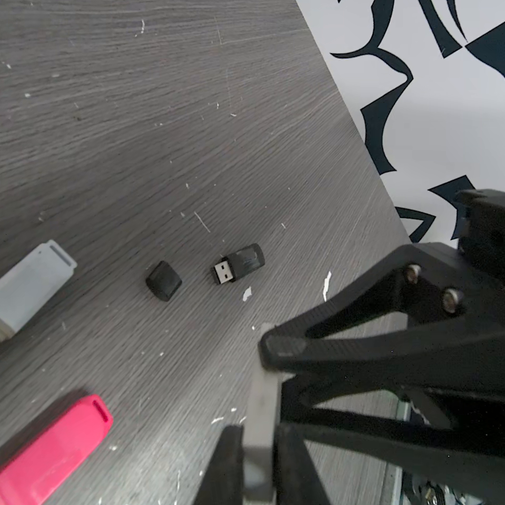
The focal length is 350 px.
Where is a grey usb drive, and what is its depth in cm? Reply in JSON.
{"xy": [266, 386], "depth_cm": 10.3}
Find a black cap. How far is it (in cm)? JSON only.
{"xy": [163, 281], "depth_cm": 19.7}
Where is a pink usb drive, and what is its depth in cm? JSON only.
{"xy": [50, 463], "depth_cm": 13.2}
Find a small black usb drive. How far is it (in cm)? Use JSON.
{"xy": [239, 266], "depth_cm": 24.7}
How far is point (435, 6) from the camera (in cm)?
49.1
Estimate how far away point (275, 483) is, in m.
0.084
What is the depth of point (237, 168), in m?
0.291
